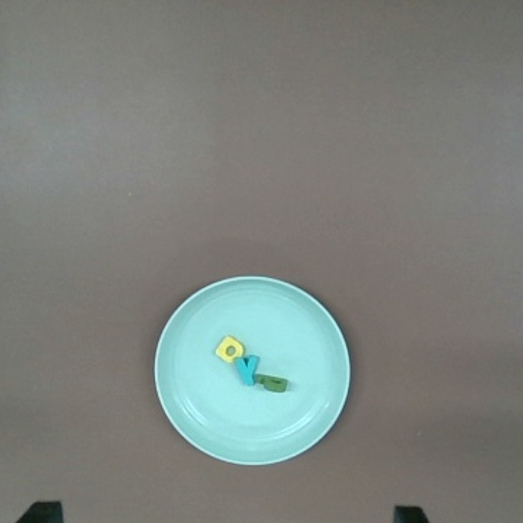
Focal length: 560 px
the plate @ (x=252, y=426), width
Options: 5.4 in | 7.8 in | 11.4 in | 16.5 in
7.8 in

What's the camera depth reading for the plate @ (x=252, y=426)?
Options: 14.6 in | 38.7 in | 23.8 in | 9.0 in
23.8 in

